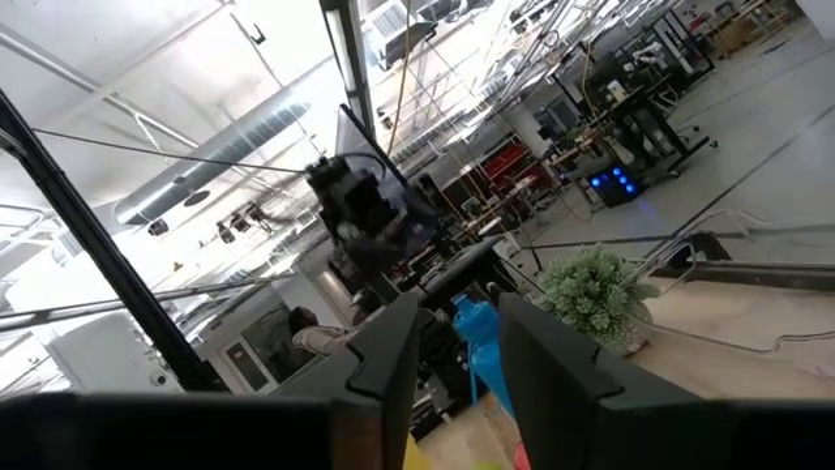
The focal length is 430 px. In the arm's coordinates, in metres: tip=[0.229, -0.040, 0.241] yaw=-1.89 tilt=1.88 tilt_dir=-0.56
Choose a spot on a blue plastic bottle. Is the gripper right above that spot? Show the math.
Blue plastic bottle: at (476, 319)
Where the gripper would land: below the picture
Offset right in the picture ≈ 0.008 m
Offset up in the picture ≈ 0.365 m
Picture right, in the arm's axes = (cos(yaw), sin(yaw)) = (cos(-1.89), sin(-1.89)) = (-0.314, -0.949)
Picture up, in the arm's axes = (-sin(yaw), cos(yaw)) = (0.949, -0.314)
Move = offset right * picture right + offset up * picture up = 0.008 * (-0.314, -0.949) + 0.365 * (0.949, -0.314) = (0.344, -0.122) m
Target = tip + move = (0.229, -0.040) + (0.344, -0.122) = (0.573, -0.162) m
Length of the move = sqrt(0.344^2 + (-0.122)^2) = 0.365 m
Lined up (within 0.02 m)? 0.365 >= 0.02, so no
